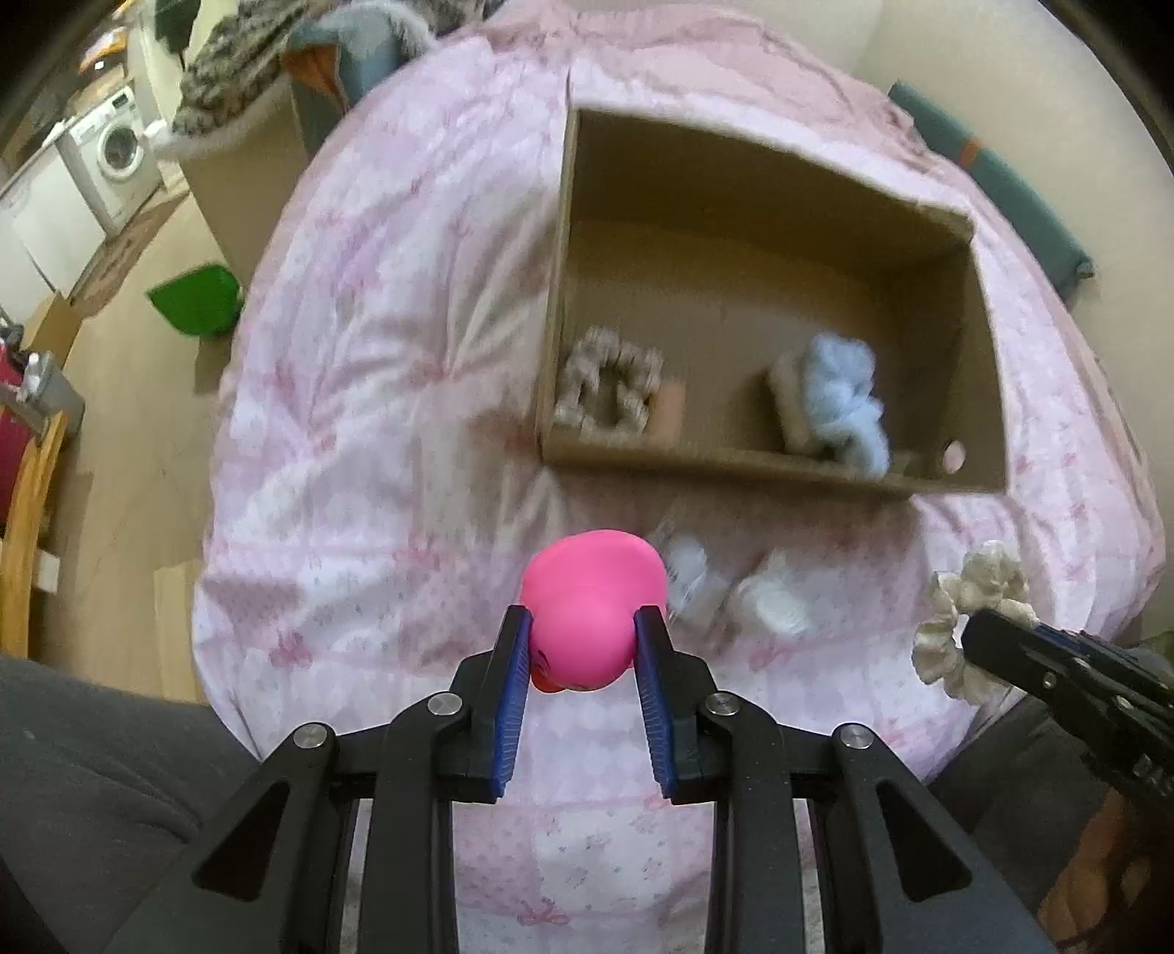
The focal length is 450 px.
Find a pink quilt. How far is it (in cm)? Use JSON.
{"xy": [385, 494], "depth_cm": 22.9}
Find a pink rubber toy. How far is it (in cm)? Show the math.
Position in the image: (585, 588)
Edge pixels: (584, 534), (608, 684)
Span in pixels = √((608 - 584)² + (684 - 534)²) = 152 px
True span ≈ 4.4 cm
Distance from the camera = focal length · true span / span in pixels = 450 · 4.4 / 152 = 13.0 cm
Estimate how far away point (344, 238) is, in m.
0.263
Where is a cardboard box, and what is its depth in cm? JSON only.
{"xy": [715, 249], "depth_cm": 27.7}
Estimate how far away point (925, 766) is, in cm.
17.9
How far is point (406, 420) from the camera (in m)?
0.240
